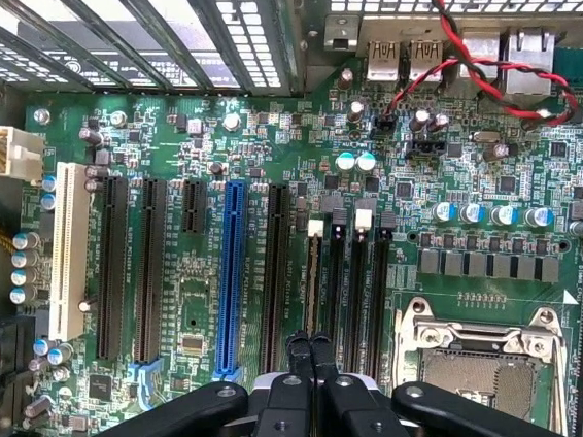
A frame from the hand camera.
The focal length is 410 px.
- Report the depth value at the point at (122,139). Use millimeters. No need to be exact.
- 202mm.
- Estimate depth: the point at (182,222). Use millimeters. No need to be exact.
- 191mm.
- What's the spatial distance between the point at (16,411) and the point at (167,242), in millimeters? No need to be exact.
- 114mm.
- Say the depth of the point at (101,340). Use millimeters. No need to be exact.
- 191mm.
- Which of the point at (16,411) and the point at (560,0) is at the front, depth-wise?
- The point at (560,0).
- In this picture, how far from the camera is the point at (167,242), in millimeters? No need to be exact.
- 199mm.
